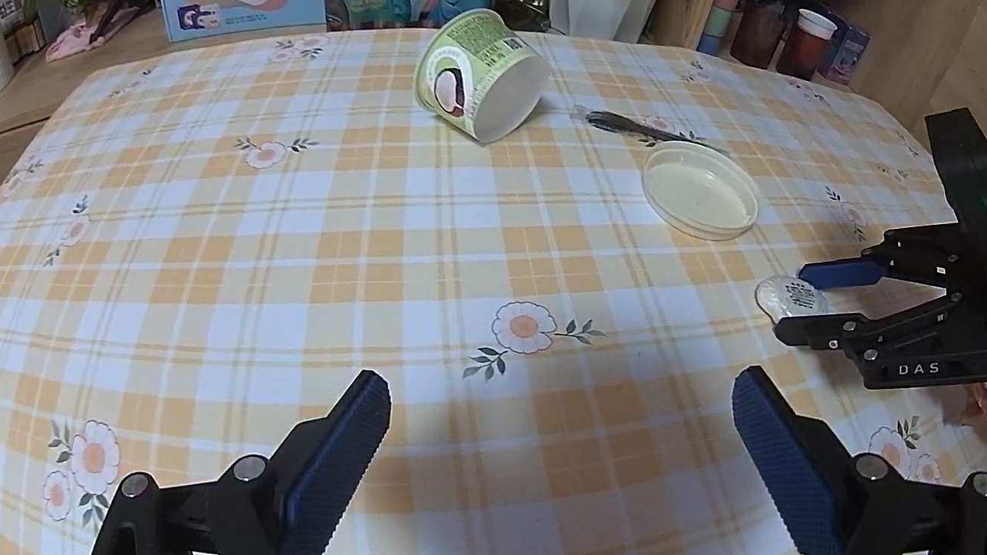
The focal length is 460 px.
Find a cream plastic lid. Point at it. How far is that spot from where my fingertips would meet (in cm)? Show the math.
Where the fingertips would meet: pixel (557, 364), depth ≈ 13.1 cm
Cream plastic lid: pixel (696, 189), depth ≈ 32.5 cm
Forward = object depth − fingertip depth = 32.5 − 13.1 = 19.4 cm
Right of the fingertips ≈ 10.1 cm
Down from the fingertips ≈ -7.4 cm
Distance = √(forward² + right² + down²) = √(19.4² + 10.1² + (-7.4)²) = 23.1 cm
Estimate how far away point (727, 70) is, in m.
0.518
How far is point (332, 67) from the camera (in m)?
0.362
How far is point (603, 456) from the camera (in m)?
0.184
